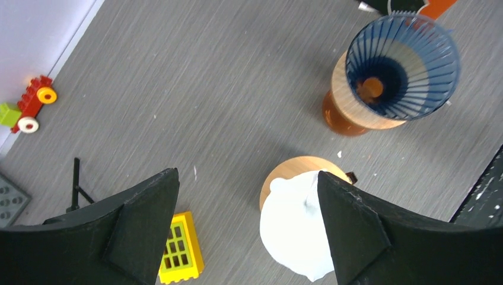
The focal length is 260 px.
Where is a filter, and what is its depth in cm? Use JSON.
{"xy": [402, 59], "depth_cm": 26.4}
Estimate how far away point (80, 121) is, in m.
0.468
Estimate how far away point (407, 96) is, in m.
0.254
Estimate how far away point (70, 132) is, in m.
0.469
